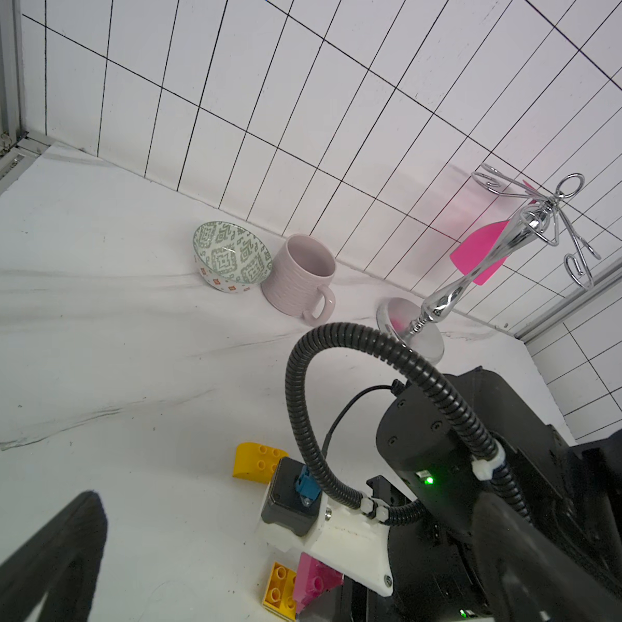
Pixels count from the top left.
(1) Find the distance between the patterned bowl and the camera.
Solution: 529 mm
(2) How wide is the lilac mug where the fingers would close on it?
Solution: 96 mm
